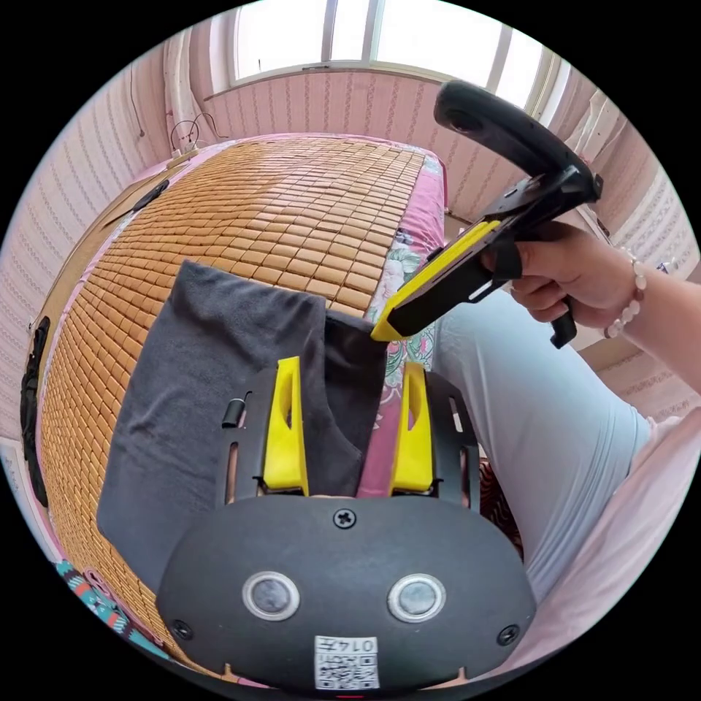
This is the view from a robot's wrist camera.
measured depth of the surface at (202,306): 0.24 m
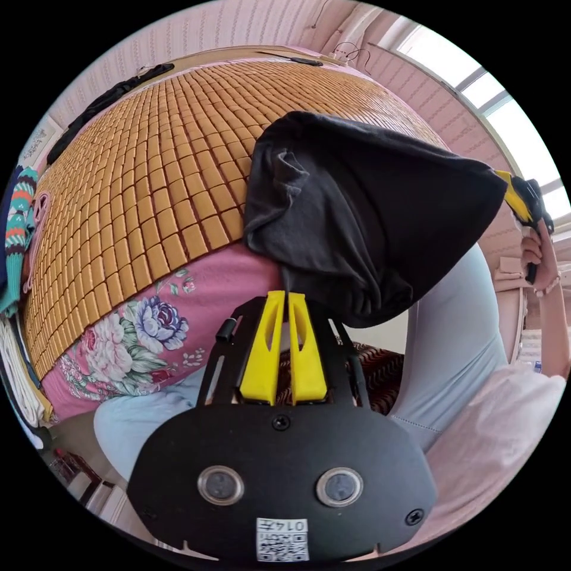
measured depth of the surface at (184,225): 0.18 m
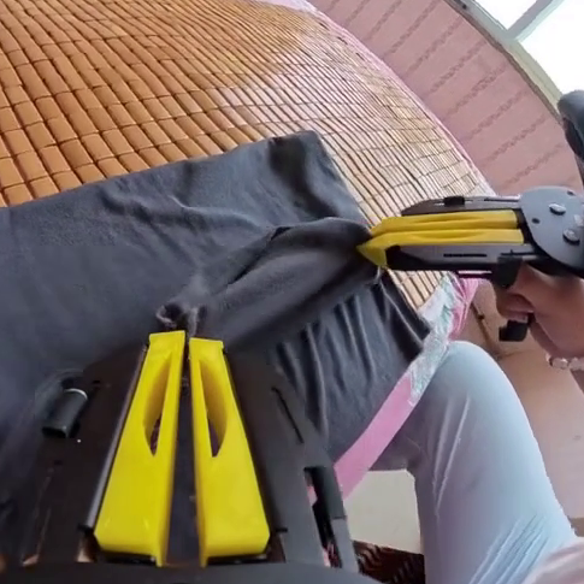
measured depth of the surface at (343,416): 0.34 m
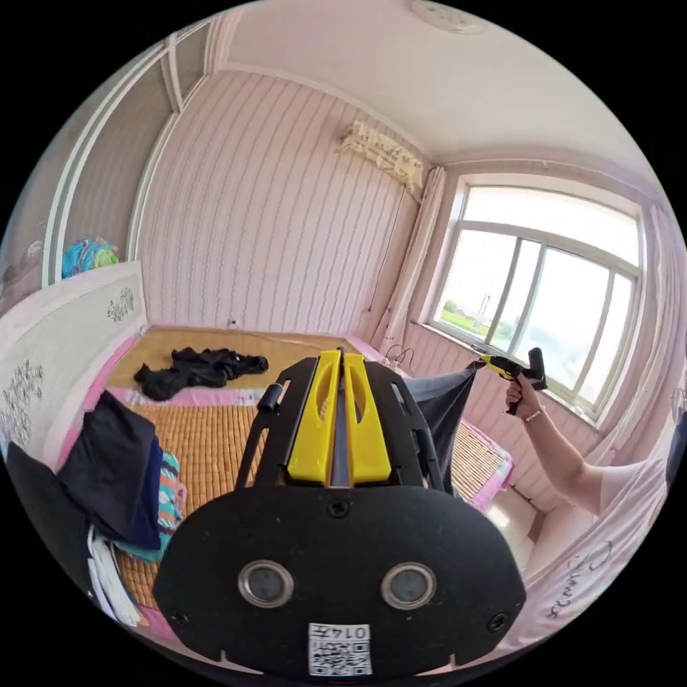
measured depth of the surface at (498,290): 1.99 m
